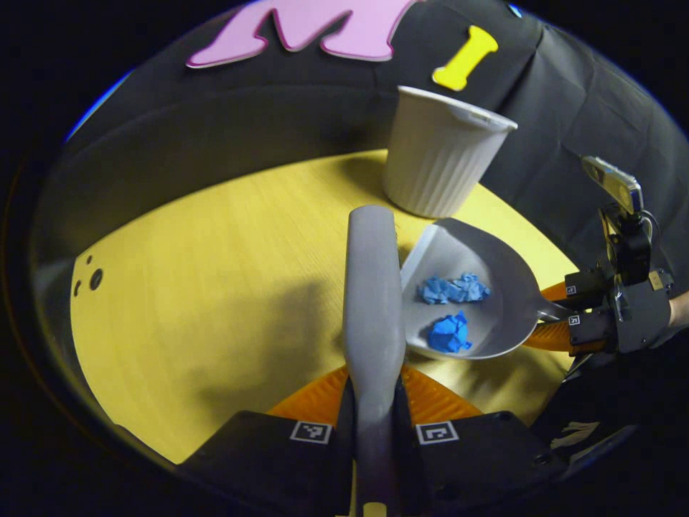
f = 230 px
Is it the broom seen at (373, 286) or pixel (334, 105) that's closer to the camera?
broom seen at (373, 286)
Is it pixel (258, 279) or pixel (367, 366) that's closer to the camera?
pixel (367, 366)
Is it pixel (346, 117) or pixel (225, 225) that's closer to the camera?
pixel (225, 225)
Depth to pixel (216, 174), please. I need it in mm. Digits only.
367
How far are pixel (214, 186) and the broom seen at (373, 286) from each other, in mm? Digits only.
421
